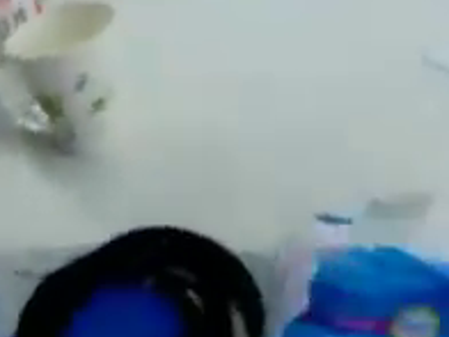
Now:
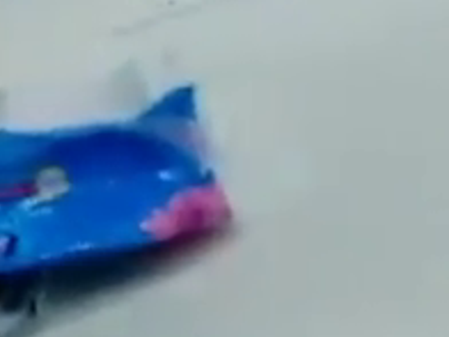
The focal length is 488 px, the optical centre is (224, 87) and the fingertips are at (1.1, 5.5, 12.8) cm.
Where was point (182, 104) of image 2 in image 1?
out of view
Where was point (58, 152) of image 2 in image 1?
[444, 294]
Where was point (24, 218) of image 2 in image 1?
out of view
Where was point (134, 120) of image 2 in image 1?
out of view
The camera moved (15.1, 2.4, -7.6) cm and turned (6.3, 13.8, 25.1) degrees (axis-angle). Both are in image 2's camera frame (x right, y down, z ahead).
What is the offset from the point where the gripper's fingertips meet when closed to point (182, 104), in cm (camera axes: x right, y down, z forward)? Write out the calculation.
Match in image 1: out of view, so can't triangulate
Estimated depth ~ 22.7 cm
Right of the camera = (x - centre x) * depth / focal length = (182 - 224) * 22.7 / 488 = -2.0 cm
Down from the camera = (y - centre y) * depth / focal length = (104 - 87) * 22.7 / 488 = 0.8 cm
Offset = (right, down, depth) - fingertips = (-2.0, 0.8, 22.7) - (1.1, 5.5, 12.8) = (-3.1, -4.7, 9.9) cm
Between the fingers? no
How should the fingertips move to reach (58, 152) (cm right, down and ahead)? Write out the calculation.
Match in image 1: (444, 294)
Lens distortion: too large to triangulate
Estimated depth ~ 23.0 cm
Right of the camera ~ -8.2 cm
Down from the camera ~ 3.2 cm
Offset = (right, down, depth) - fingertips = (-8.2, 3.2, 23.0) - (1.1, 5.5, 12.8) = (-9.3, -2.3, 10.2) cm
Between the fingers? no
